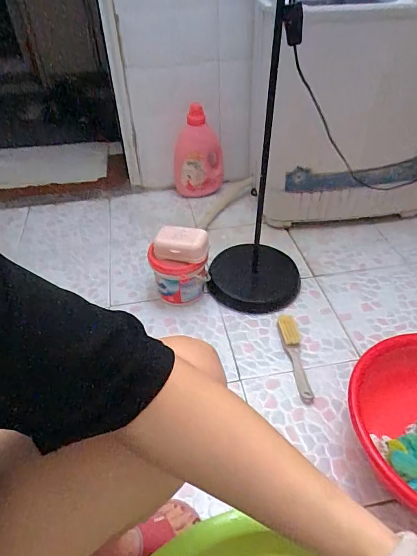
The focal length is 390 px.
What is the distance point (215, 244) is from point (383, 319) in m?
0.580

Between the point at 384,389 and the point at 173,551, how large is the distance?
58.6cm

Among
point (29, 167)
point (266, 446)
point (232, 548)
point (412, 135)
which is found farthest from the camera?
point (29, 167)

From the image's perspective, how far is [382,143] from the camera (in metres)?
1.321

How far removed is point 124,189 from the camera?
1.425 m

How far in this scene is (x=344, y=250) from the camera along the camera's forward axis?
1.213m

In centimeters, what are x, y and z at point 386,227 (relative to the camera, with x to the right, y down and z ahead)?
(59.0, -16.8, 129.9)

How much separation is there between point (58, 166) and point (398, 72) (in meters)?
1.273

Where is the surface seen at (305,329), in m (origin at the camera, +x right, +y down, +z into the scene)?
(0.251, 0.134, 1.011)

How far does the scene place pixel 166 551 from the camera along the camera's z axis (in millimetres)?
494

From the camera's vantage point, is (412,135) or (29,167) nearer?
(412,135)

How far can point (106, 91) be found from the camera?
1.242 m

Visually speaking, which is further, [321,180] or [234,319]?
[321,180]

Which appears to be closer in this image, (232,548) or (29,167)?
(232,548)

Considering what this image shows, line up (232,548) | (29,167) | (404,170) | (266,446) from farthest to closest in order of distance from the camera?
(29,167)
(404,170)
(232,548)
(266,446)

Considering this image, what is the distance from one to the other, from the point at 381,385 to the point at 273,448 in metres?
0.680

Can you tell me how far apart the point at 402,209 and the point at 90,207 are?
104.0 centimetres

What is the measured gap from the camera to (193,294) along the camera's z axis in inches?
41.36

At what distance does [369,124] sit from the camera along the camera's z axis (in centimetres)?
124.2

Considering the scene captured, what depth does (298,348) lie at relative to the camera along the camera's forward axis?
95.7 centimetres

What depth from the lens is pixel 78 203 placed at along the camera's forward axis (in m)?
1.371

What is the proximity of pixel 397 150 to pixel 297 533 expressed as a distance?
1.371 metres

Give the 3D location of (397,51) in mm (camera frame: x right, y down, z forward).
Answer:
(460, -551, 952)
